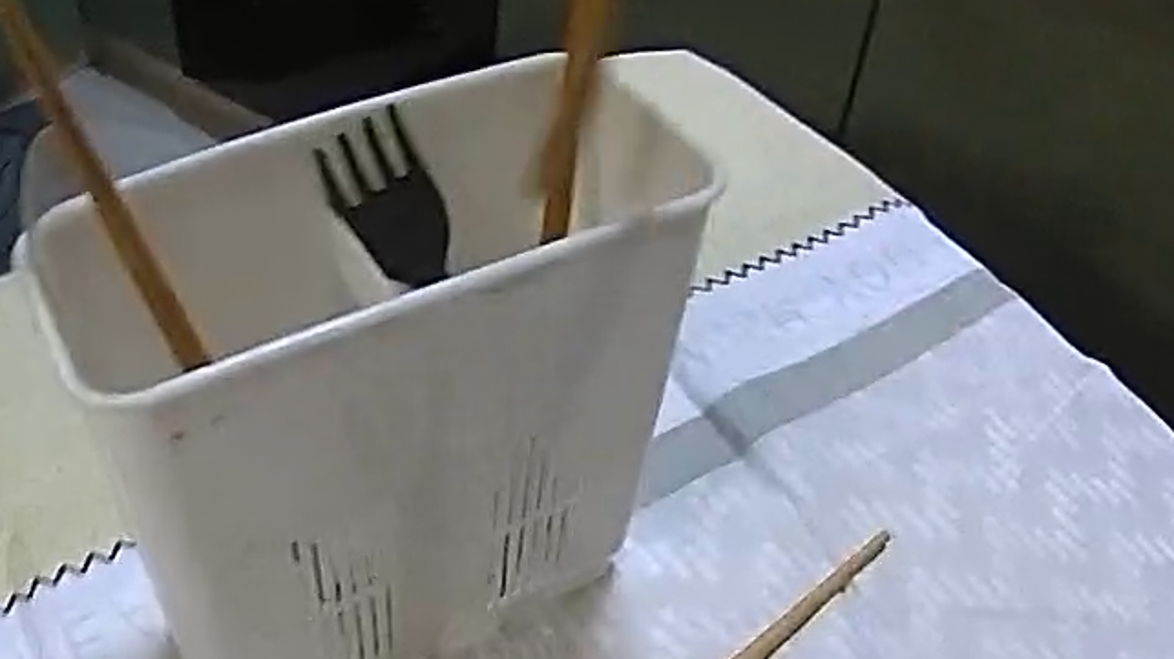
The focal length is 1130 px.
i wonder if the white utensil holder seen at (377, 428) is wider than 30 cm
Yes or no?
no
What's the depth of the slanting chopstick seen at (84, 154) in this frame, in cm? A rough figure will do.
20
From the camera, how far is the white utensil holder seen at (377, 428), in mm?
226
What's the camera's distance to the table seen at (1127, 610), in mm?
350
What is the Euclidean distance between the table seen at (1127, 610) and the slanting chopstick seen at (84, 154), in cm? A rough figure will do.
36
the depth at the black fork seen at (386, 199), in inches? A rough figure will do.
10
